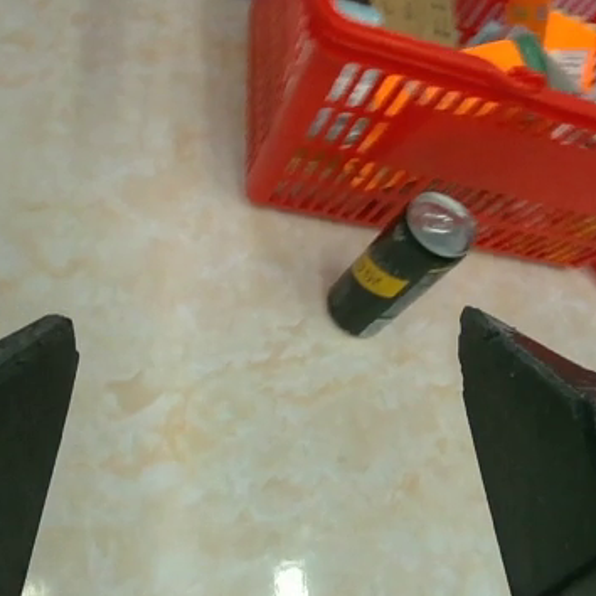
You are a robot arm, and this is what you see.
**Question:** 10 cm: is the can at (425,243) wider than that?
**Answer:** no

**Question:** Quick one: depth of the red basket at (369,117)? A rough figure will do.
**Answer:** about 19 in

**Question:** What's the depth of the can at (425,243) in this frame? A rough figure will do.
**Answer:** about 18 in

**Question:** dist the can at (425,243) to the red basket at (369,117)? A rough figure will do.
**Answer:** about 4 in

